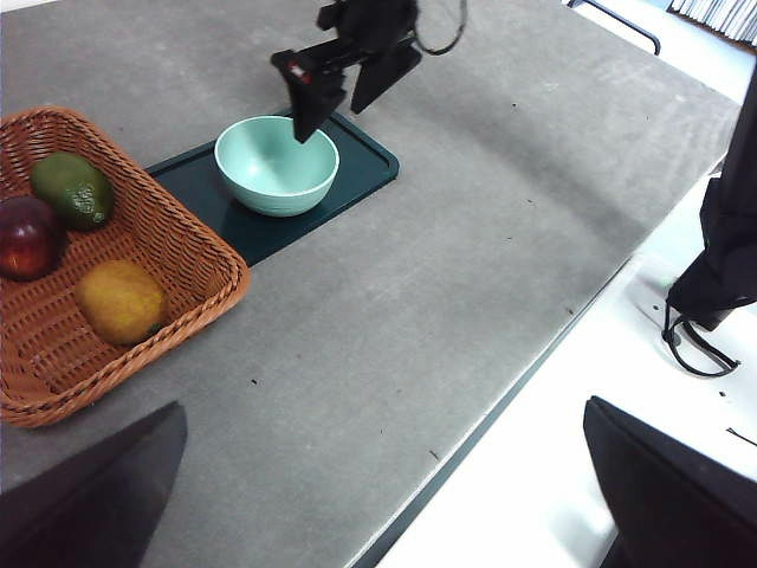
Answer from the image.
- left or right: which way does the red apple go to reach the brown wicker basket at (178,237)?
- right
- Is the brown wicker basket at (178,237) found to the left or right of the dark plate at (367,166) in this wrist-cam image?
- left
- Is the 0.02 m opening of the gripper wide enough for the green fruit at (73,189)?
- no
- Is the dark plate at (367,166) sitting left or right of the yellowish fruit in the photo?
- right
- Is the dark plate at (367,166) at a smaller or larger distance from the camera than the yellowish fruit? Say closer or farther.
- farther
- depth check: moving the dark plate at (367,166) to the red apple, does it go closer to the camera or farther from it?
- closer
